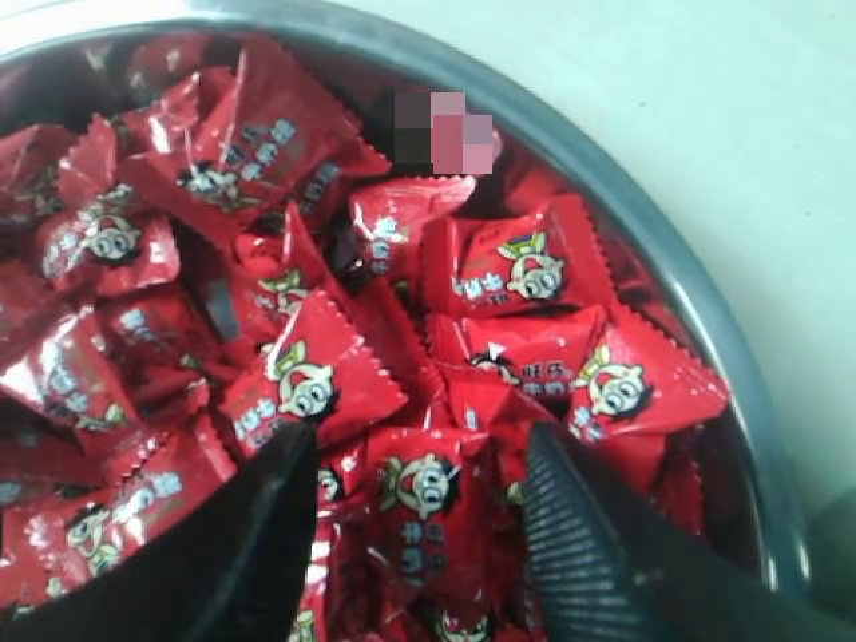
Would you say the red candy seen at 532,261 is left or right of the gripper? Answer: right
In the wrist camera image, does the gripper need to move up or down to point straight at the bowl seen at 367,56? Answer: up
Could you tell me how far to the left or right the bowl is from the fingers? A rough figure will do. Answer: left 1 cm
In the gripper's own coordinates, how far up or down is the red candy seen at 532,261 from its approach axis? A rough figure will do. Answer: up 3 cm
What forward advance puts the fingertips level with the bowl? A rough figure will do. Answer: 3 cm
How far must I push the gripper forward so the fingertips line up with the red candy seen at 532,261? A rough figure will do. Answer: 3 cm
